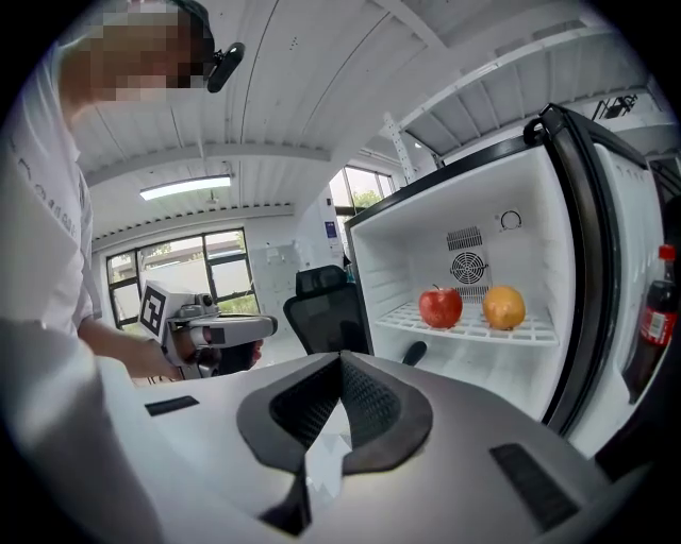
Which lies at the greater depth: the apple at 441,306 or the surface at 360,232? The surface at 360,232.
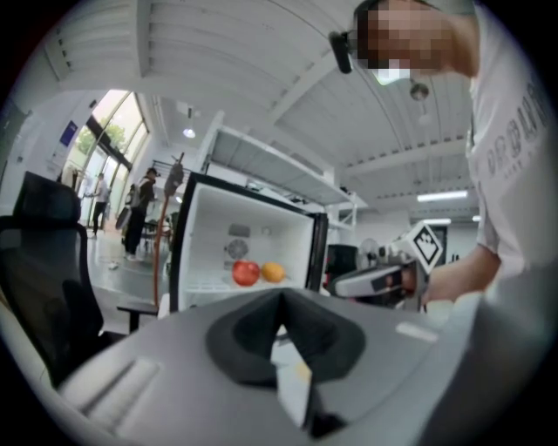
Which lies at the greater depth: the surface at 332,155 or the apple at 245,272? The surface at 332,155.
